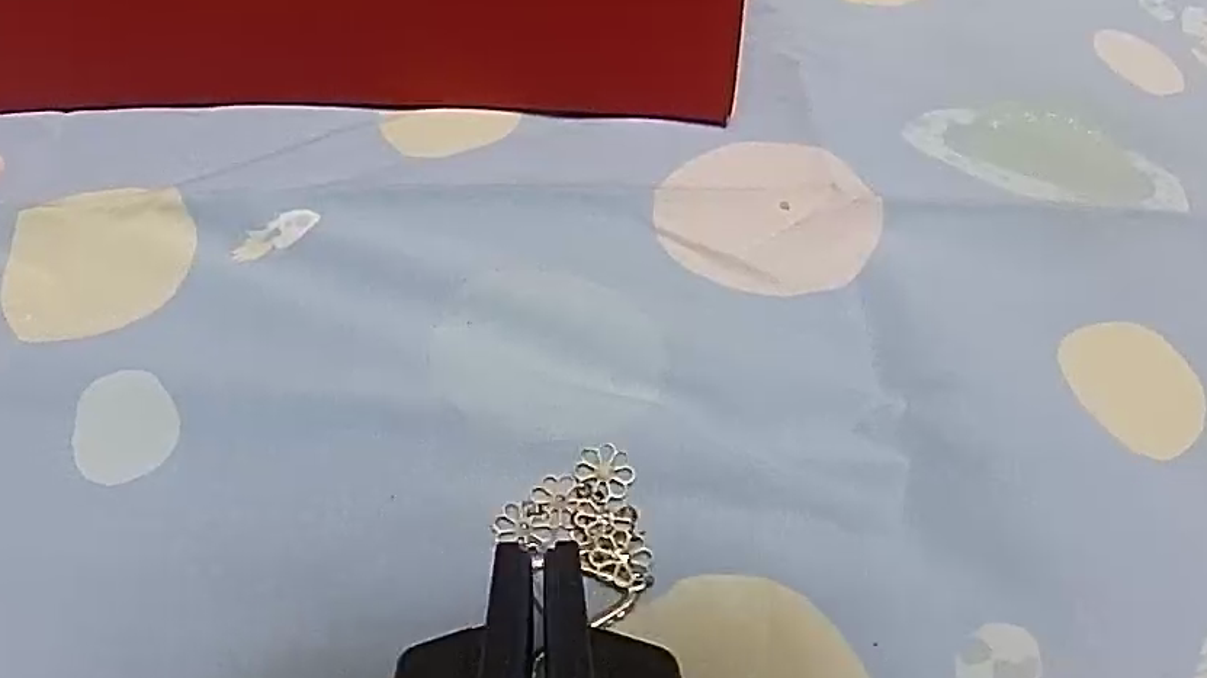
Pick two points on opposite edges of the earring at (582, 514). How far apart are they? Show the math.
True size ≈ 2.4 cm
Endpoints: (540, 480), (651, 571)
Size in pixels = √((651 - 540)² + (571 - 480)²) = 144 px
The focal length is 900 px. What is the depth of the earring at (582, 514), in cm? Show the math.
Distance = focal length · true size / size in pixels = 900 · 2.4 / 144 = 15.0 cm
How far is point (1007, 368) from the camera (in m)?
0.152
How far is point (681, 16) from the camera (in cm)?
17.4
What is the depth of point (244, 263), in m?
0.182
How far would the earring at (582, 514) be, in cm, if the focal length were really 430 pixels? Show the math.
Distance = focal length · true size / size in pixels = 430 · 2.4 / 144 = 7.2 cm
